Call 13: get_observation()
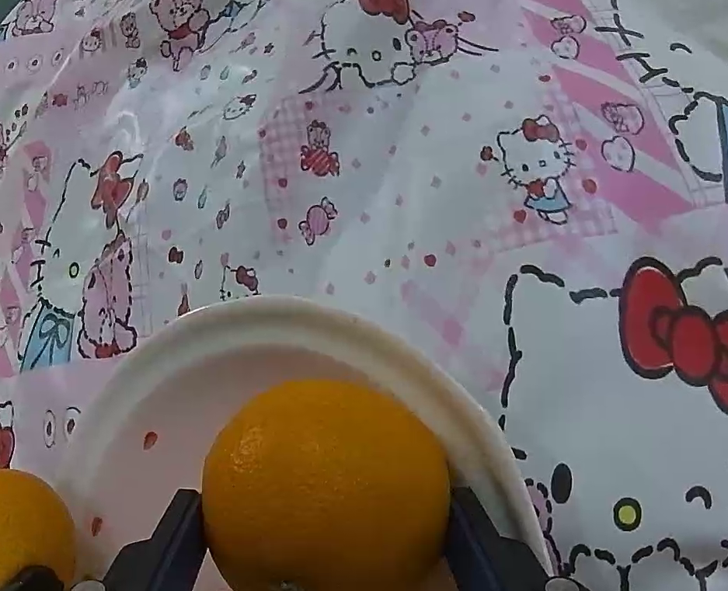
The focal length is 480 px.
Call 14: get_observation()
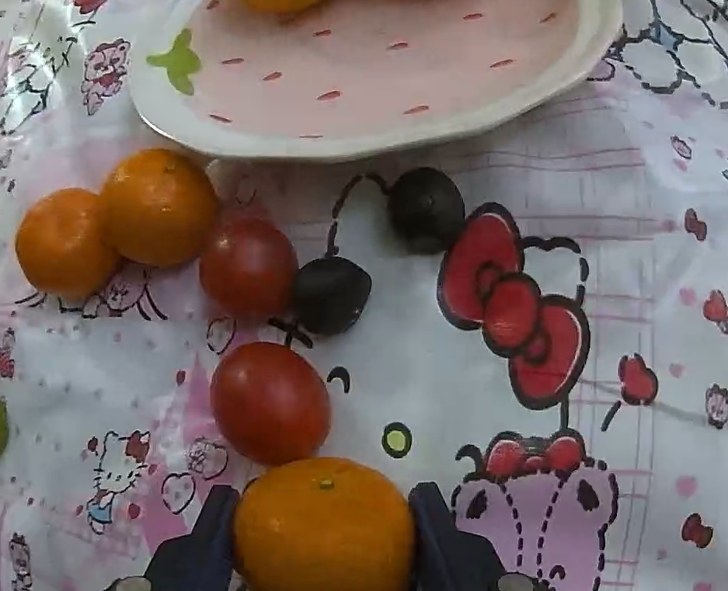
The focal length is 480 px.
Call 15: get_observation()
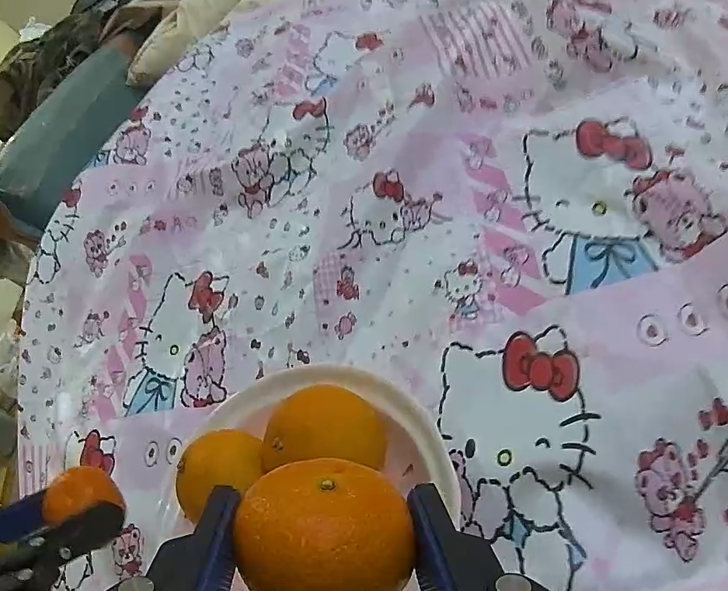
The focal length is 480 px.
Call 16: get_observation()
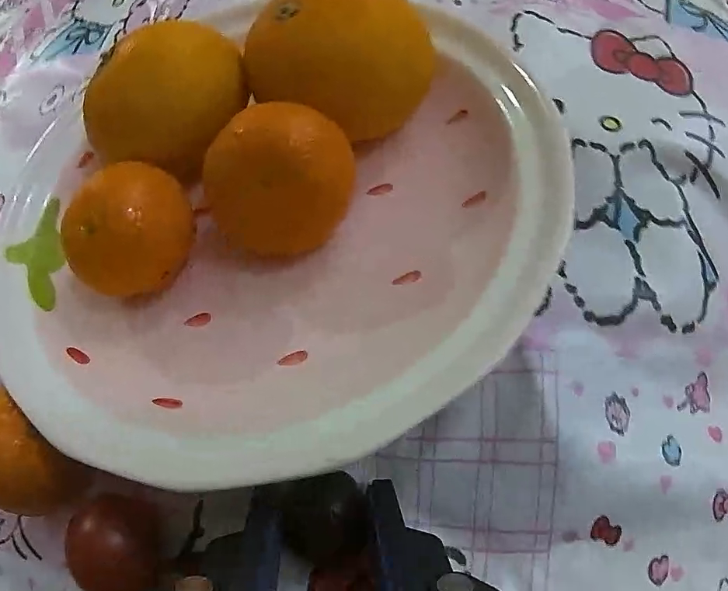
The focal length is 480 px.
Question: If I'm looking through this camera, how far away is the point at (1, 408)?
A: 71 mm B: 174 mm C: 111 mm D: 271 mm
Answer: C

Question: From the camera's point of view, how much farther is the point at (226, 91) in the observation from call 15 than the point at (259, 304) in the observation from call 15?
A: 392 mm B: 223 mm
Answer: B

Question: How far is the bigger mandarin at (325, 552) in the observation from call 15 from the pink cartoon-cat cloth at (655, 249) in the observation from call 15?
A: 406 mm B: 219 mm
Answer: B

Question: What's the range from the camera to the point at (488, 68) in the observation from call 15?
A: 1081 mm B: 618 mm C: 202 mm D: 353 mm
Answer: D

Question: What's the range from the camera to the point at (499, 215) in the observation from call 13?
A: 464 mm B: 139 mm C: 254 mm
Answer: B

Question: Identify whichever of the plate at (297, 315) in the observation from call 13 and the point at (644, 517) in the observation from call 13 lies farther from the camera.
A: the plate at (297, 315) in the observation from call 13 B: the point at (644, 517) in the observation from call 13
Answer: A

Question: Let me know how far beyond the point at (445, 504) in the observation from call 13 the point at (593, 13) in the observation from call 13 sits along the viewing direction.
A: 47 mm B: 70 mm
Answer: A

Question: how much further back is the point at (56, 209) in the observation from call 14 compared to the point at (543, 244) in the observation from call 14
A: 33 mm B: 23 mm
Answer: B

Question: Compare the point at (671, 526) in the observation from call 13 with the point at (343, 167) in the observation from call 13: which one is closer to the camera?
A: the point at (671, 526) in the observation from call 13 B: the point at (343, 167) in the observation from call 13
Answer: A

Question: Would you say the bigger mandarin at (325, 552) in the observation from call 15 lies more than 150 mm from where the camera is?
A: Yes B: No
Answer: B

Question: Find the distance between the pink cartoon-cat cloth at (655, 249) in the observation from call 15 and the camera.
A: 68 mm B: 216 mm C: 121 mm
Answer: B

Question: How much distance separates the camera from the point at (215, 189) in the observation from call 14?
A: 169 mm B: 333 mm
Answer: A

